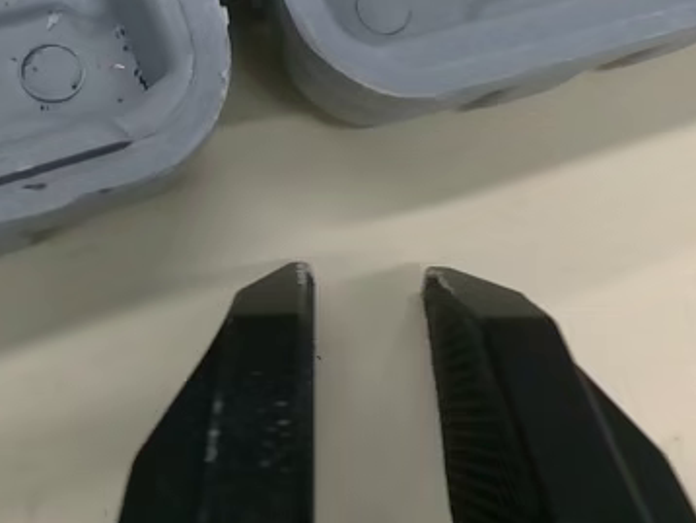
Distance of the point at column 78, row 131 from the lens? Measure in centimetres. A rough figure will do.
8
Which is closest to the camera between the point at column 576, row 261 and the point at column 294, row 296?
point at column 294, row 296
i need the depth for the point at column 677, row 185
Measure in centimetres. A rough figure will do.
13
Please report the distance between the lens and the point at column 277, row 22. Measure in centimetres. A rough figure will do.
10
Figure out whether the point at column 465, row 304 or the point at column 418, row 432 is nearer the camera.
point at column 465, row 304
